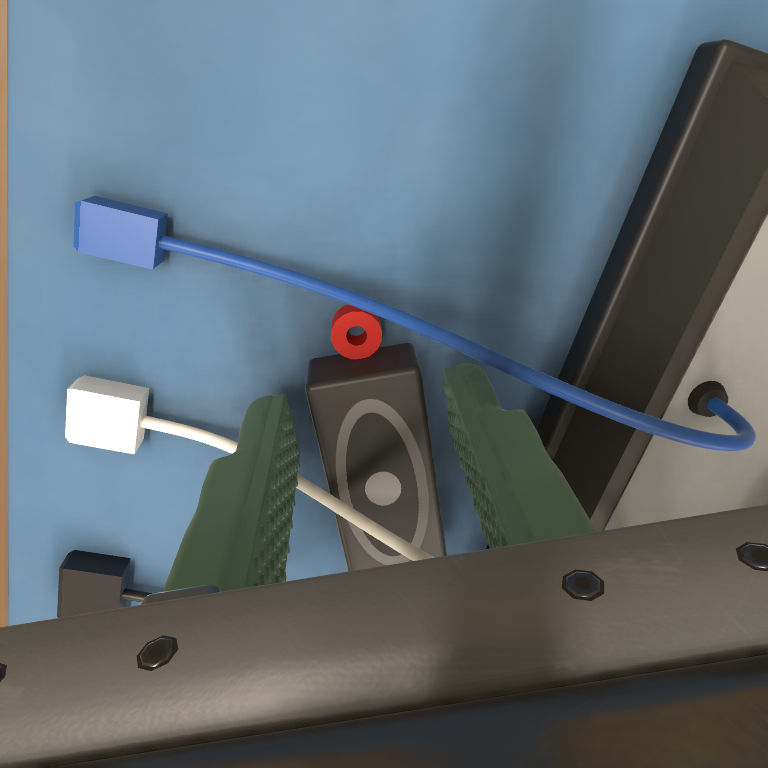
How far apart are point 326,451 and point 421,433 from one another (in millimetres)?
27

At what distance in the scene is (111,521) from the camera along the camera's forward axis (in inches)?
7.69

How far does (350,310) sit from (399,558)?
79 mm

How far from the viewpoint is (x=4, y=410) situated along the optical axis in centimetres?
18.9

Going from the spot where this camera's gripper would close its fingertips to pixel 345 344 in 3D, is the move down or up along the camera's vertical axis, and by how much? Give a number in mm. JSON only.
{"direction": "up", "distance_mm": 19}

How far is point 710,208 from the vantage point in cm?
14.1

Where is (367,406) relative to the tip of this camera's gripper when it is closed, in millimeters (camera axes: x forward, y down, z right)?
(-4, -2, -1)

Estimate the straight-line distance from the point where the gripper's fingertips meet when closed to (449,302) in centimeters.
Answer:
3.9

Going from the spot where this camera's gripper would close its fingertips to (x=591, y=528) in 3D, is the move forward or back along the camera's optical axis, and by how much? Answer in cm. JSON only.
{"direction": "back", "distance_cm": 6.9}

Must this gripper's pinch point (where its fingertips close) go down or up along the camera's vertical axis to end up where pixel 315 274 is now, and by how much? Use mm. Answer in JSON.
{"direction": "up", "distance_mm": 38}

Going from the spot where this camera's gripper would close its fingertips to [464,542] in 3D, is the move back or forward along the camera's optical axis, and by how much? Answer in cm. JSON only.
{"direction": "forward", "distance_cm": 4.5}

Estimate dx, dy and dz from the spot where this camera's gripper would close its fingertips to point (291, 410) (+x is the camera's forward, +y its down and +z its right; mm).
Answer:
(18, 1, -25)

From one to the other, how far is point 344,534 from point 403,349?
6.0 centimetres

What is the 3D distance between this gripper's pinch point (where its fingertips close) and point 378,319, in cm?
2.6

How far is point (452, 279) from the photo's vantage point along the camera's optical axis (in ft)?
0.549

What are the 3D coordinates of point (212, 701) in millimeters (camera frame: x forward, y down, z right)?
(62, 34, -18)

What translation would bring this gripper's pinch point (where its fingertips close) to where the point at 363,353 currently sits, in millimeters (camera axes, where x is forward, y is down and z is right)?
(3, -16, -2)

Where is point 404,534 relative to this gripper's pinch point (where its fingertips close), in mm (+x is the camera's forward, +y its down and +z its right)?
(16, 39, 10)

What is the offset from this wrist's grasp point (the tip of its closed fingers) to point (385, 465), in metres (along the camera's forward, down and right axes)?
(0.005, 0.016, 0.004)

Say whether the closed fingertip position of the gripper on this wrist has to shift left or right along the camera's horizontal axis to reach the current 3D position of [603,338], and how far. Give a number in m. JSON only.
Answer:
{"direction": "right", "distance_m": 0.066}
